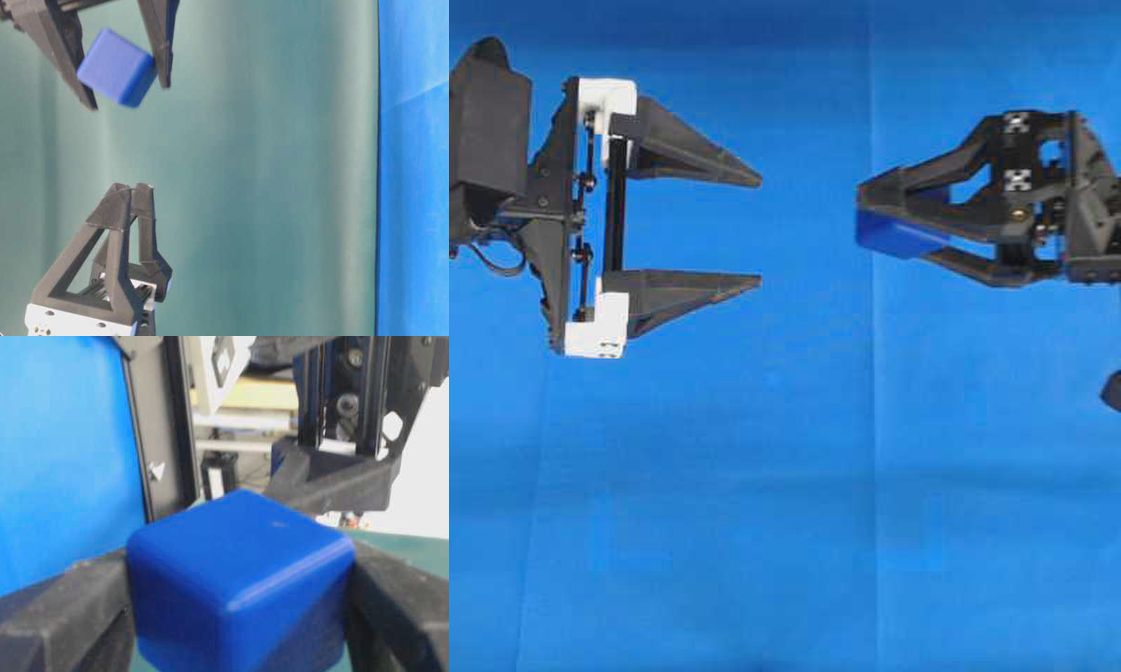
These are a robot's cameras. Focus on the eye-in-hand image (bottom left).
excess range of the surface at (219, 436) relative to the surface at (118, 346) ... 2.137 metres
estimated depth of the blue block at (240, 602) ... 0.116 metres
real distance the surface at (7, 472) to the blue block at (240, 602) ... 0.444 metres
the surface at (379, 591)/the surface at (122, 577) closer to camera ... the surface at (379, 591)
